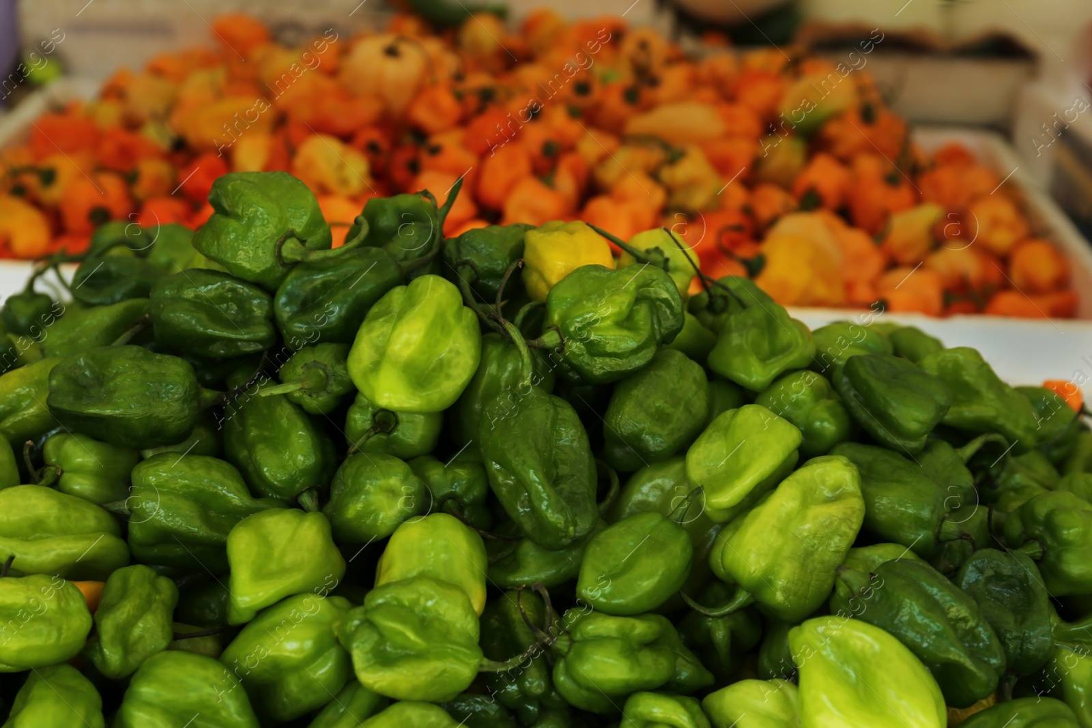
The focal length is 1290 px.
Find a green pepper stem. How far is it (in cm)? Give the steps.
Pixel: (723, 608)
Edges: (691, 607), (753, 600)
Span in pixels = sqrt((753 - 691)**2 + (607 - 600)**2) = 62 px
True span ~ 1.9 cm
Distance = focal length * true span / span in pixels = 1290 * 1.9 / 62 = 39.5 cm
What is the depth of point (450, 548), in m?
0.375
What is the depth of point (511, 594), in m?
0.386
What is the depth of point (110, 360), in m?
0.408
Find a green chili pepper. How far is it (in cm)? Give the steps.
Pixel: (931, 624)
Edges: (844, 568), (997, 681)
Span in pixels = sqrt((997 - 844)**2 + (681 - 568)**2) = 190 px
True span ~ 5.4 cm
Distance = focal length * true span / span in pixels = 1290 * 5.4 / 190 = 36.7 cm
